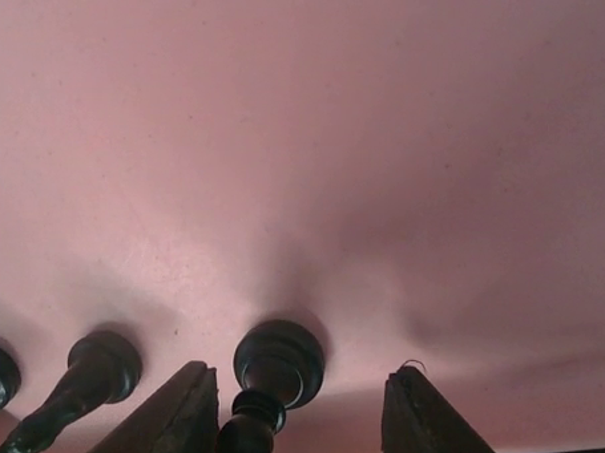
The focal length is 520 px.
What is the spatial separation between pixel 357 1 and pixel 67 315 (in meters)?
0.096

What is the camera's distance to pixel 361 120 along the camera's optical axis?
0.316 ft

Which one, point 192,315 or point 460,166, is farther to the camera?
point 192,315

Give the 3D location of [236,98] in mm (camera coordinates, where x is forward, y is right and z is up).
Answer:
(100, -13, 25)

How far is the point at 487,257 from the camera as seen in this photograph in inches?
3.89

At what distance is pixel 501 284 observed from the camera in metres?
0.100

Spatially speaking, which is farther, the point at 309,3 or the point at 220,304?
the point at 220,304

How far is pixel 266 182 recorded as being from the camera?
0.104 metres

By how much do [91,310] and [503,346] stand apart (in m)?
0.092

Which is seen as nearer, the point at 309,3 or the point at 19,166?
the point at 309,3

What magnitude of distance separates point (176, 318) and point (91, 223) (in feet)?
0.093

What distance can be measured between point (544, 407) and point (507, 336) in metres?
0.015

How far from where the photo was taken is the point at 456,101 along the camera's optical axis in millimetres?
92

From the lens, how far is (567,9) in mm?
84

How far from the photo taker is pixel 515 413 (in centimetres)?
10.1

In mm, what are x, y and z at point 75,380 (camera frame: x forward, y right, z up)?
(112, -49, -33)

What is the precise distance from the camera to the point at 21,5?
10.4 cm

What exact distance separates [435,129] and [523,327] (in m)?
0.042

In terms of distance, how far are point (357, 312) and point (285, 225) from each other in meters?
0.023

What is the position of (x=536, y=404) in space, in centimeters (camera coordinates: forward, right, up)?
(10.1, 4.5, -3.4)

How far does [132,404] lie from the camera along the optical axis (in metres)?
0.128
